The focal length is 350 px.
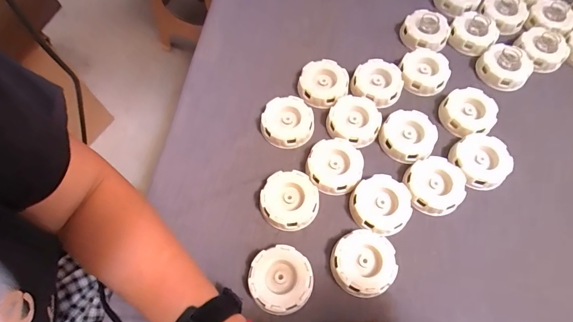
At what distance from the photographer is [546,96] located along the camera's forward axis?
0.451 metres

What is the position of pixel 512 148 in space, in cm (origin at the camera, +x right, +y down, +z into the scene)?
(25.6, -1.4, 39.9)

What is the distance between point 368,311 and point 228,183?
0.196 m

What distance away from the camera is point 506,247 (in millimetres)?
389

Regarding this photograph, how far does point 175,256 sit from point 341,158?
7.99 inches

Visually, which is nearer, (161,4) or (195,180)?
(195,180)

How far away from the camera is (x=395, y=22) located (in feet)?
1.704

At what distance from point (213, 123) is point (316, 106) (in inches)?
5.08

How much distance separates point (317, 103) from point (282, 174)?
0.110m

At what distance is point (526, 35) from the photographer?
479mm

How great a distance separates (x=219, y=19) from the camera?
0.543m

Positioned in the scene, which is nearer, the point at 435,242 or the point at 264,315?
the point at 264,315

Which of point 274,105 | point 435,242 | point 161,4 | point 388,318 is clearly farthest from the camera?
point 161,4

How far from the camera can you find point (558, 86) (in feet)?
1.506

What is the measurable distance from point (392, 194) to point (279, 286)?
0.496 ft

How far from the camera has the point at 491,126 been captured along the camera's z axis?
41.3cm

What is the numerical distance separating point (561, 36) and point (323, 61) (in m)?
0.325

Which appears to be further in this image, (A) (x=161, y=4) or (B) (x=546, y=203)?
(A) (x=161, y=4)

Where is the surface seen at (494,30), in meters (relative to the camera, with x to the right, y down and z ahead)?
(0.280, -0.175, 0.473)

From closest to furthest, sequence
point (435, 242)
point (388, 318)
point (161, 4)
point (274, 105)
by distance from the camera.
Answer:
point (388, 318)
point (435, 242)
point (274, 105)
point (161, 4)

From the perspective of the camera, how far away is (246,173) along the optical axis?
40.1 cm

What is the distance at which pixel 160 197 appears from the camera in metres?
0.384

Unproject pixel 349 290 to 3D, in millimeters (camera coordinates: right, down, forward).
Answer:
(61, 126, 343)
